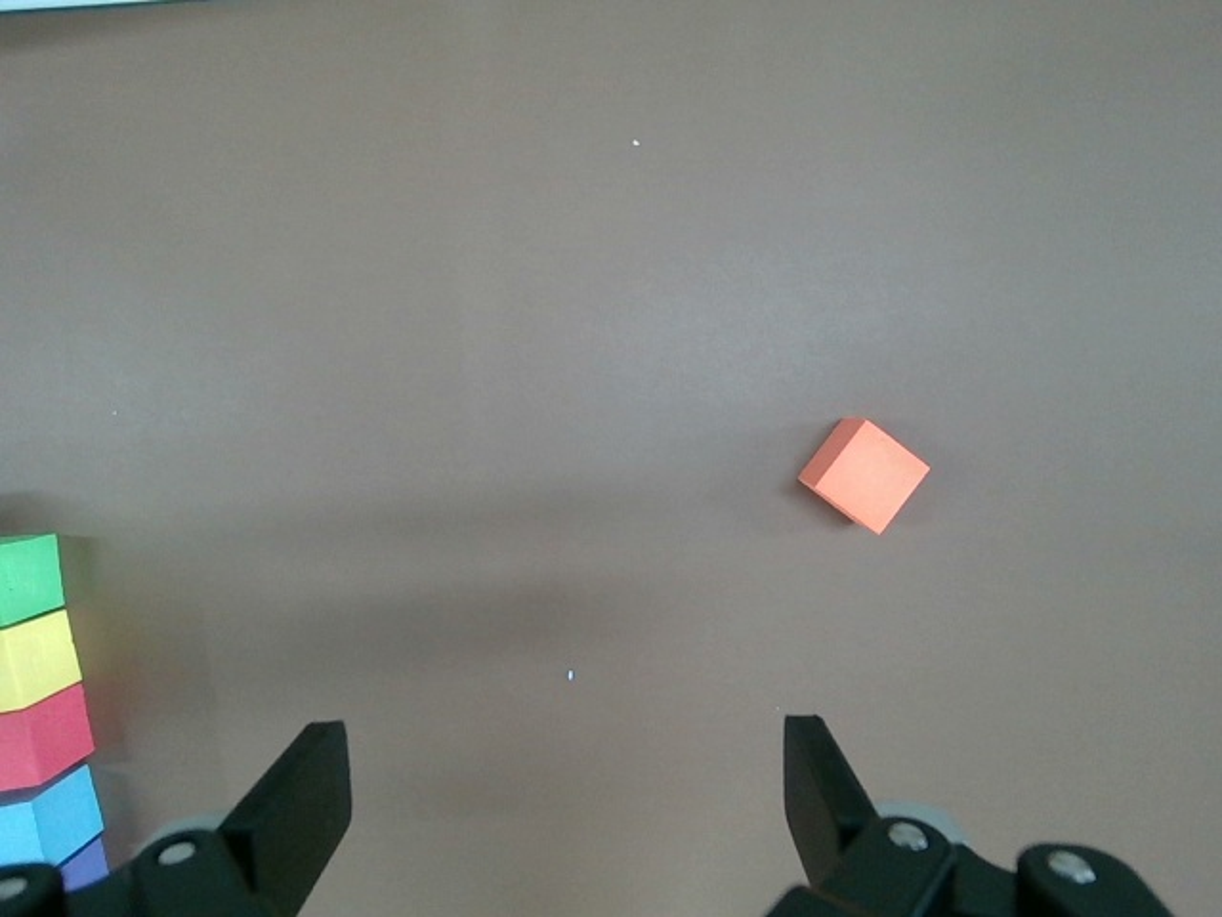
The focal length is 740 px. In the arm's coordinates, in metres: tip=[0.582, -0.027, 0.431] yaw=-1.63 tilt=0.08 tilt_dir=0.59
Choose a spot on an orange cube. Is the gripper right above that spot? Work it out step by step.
Orange cube: pixel (863, 472)
Where the gripper would land: (621, 505)
Gap right in the image ~ 0.176 m
Gap up in the image ~ 0.028 m
Image right, in the arm's axes = (cos(yaw), sin(yaw)) = (cos(-1.63), sin(-1.63)) = (-0.059, -0.998)
Image up, in the arm's axes = (-sin(yaw), cos(yaw)) = (0.998, -0.059)
Move = gap right * image right + gap up * image up = 0.176 * (-0.059, -0.998) + 0.028 * (0.998, -0.059) = (0.018, -0.177) m
Goal = tip + move = (0.582, -0.027) + (0.018, -0.177) = (0.600, -0.204) m
Distance to move = sqrt(0.018**2 + (-0.177)**2) = 0.178 m
Lined up (within 0.02 m)? 0.178 >= 0.02, so no
